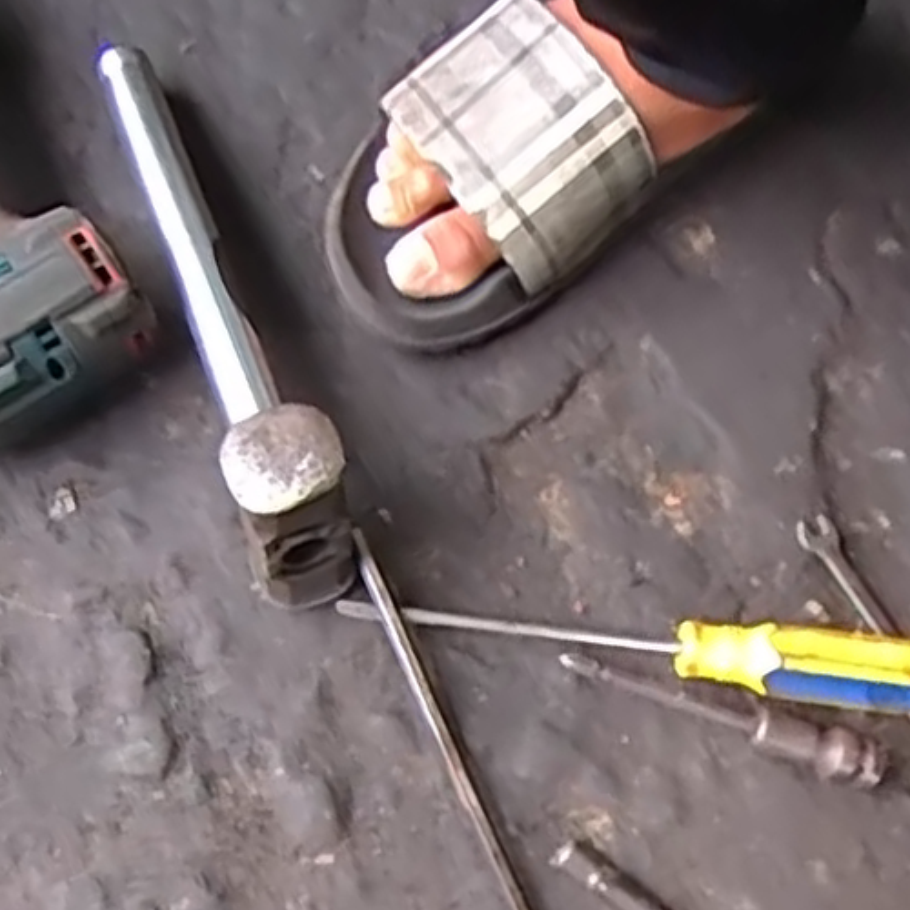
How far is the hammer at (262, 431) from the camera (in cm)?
48.2
